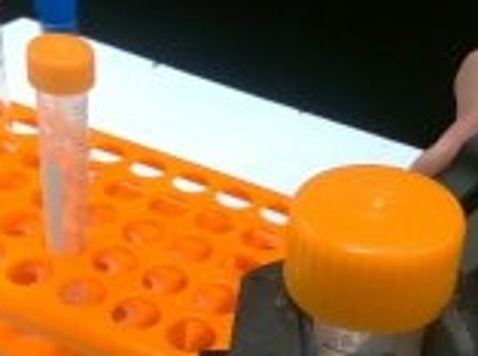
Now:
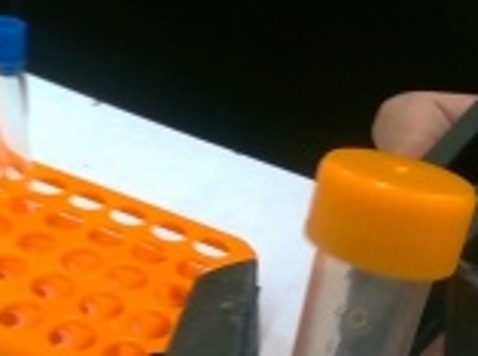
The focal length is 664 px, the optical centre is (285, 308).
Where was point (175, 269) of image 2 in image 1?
[241, 238]
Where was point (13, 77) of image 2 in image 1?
[68, 40]
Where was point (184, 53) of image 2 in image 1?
[241, 8]
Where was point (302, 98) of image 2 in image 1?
[365, 50]
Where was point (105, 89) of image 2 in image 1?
[161, 49]
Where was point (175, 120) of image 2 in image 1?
[234, 79]
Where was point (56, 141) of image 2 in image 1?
[115, 106]
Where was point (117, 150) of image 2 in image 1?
[177, 113]
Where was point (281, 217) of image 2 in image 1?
hidden
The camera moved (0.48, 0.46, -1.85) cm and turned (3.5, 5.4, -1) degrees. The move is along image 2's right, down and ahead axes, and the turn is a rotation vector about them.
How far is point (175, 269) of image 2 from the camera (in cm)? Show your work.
In image 1: (241, 238)
Lens distortion: small
With the camera's turn undone = (241, 238) rotated by (-3.5, -5.4, 1) degrees = (179, 277)
Disparity in y = 277 - 269 = 8 px, too small to triangulate
Estimated depth: about 30.2 cm
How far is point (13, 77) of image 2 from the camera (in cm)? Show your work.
In image 1: (68, 40)
Lens distortion: small
With the camera's turn undone = (68, 40) rotated by (-3.5, -5.4, 1) degrees = (7, 73)
Disparity in x = 7 - 13 = -6 px, too small to triangulate
Estimated depth: about 27.5 cm
